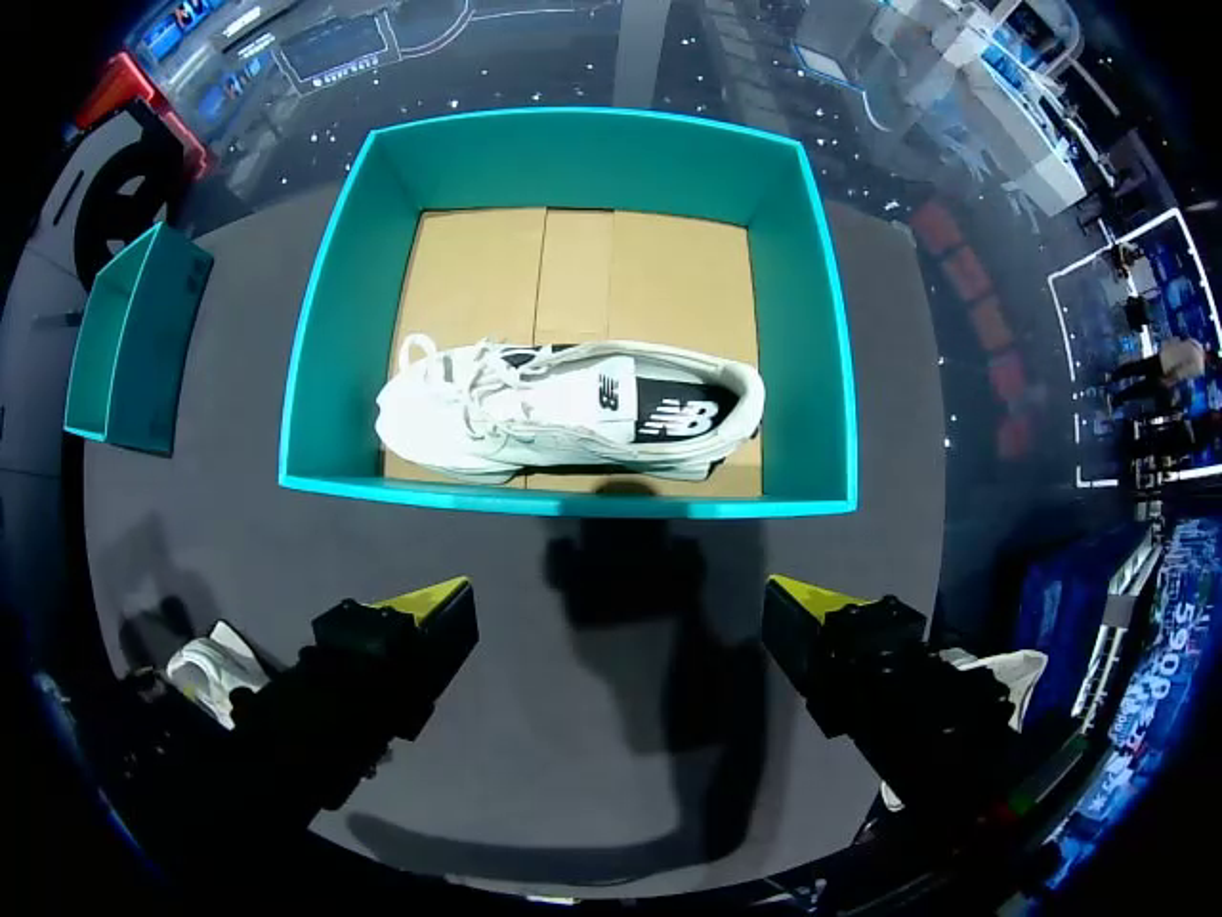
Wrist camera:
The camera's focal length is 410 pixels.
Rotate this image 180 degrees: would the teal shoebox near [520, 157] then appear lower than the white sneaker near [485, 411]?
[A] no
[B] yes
[B]
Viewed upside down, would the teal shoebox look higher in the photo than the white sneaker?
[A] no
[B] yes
[A]
